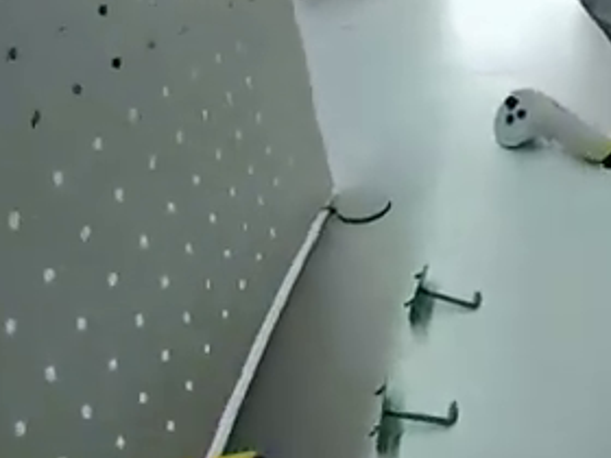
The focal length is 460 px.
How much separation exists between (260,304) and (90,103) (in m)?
0.183

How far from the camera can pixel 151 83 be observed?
0.694ft

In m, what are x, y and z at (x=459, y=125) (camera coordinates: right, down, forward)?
(0.173, -0.121, 0.502)

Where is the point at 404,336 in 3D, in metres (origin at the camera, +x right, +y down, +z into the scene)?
(0.062, 0.069, 0.285)

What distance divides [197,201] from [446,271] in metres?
0.181

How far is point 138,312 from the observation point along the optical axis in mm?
209

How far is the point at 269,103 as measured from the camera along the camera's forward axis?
1.047 ft

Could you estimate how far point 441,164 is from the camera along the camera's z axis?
1.446 ft

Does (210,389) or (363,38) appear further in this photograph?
(363,38)

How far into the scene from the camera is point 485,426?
0.218m

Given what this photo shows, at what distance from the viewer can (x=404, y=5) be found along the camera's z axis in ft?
4.014

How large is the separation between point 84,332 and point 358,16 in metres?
1.207

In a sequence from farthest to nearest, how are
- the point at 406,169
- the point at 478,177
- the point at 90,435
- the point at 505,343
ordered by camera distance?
the point at 406,169 → the point at 478,177 → the point at 505,343 → the point at 90,435

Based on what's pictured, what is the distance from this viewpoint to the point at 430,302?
302 mm

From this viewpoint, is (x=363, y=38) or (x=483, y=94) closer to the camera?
(x=483, y=94)

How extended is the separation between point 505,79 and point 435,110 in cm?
14.2

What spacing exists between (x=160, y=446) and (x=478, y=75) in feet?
2.050

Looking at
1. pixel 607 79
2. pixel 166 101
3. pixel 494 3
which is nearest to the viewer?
pixel 166 101

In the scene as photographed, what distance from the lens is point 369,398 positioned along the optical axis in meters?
0.257

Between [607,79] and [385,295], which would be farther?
[607,79]

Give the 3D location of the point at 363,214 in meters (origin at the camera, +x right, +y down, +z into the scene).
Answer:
(0.050, -0.012, 0.399)

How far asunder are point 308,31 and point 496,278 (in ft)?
3.336

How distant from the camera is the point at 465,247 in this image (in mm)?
334
